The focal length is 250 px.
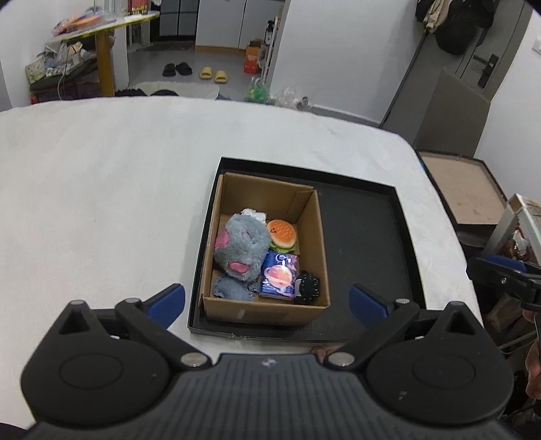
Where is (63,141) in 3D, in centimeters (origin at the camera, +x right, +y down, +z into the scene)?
(-57.2, -23.6, 51.0)

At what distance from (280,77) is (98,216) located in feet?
4.914

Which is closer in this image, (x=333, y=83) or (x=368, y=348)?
(x=368, y=348)

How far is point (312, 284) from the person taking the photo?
328 millimetres

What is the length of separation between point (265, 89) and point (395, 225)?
4.603 feet

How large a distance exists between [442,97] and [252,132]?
0.735 meters

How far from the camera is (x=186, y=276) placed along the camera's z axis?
0.380m

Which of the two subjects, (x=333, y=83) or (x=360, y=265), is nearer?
(x=360, y=265)

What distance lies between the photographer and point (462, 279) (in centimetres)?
46.1

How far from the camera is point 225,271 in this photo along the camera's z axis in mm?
367

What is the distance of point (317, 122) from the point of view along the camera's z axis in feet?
2.465

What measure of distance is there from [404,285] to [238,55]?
271.6cm

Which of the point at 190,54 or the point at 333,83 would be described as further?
the point at 190,54

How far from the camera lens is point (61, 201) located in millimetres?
404

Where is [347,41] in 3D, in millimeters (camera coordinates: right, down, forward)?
(514, -1166, 1233)

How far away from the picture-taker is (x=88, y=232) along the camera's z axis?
15.06 inches

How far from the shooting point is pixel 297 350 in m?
0.340
